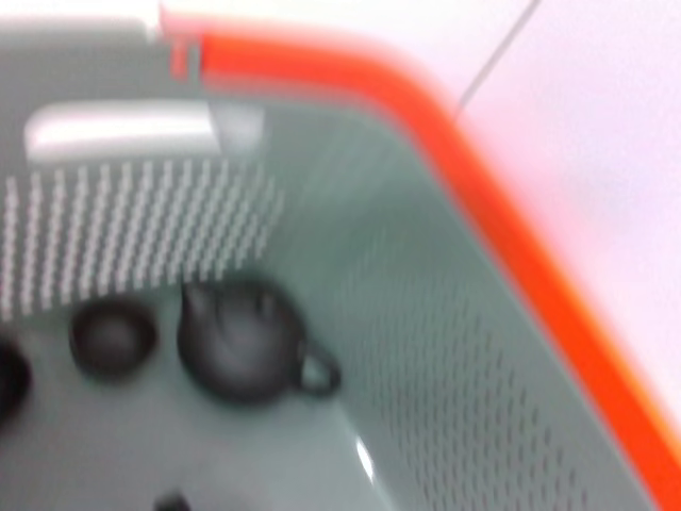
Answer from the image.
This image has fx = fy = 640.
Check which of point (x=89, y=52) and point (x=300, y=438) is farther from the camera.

point (x=300, y=438)

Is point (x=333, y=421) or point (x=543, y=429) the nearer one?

point (x=543, y=429)

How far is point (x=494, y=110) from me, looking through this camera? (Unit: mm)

349 millimeters

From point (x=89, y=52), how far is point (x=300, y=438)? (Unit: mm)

256 millimeters

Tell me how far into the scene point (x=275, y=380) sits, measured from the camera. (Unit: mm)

384 millimeters

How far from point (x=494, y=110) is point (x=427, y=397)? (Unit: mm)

166 millimeters

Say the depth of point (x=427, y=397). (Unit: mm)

373 millimeters

